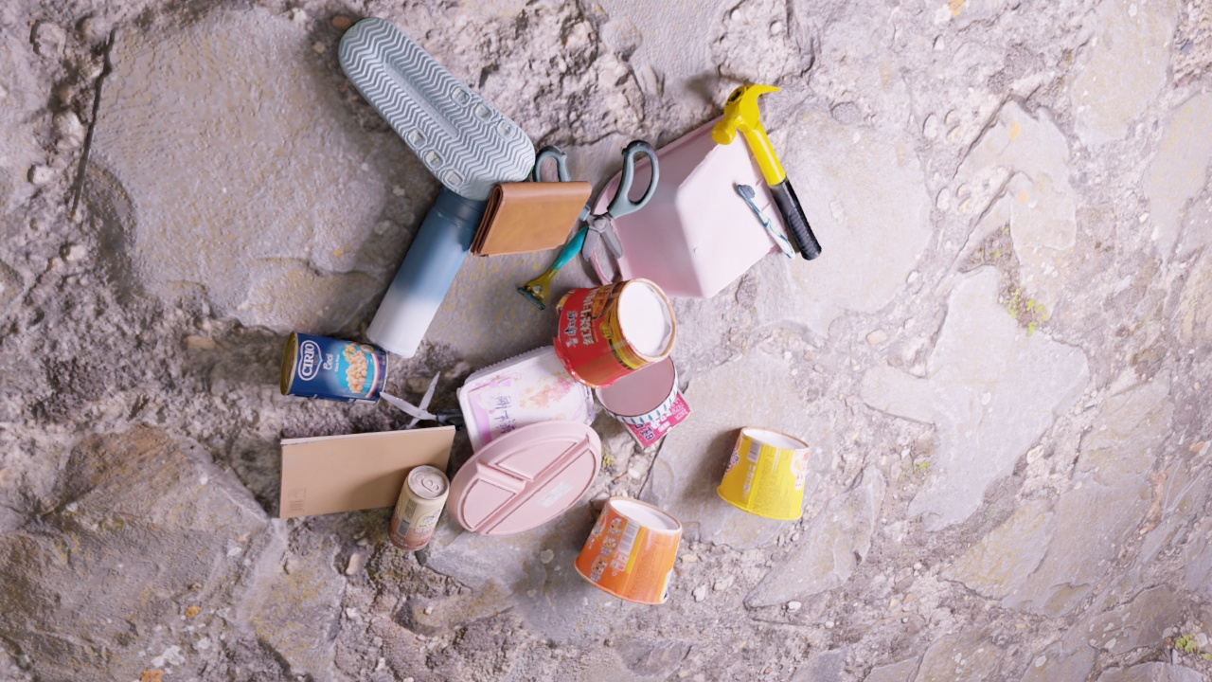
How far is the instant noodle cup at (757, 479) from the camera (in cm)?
135.9
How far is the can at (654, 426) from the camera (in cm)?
126.0
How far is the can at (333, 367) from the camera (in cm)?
103.4
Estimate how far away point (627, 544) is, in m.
1.244
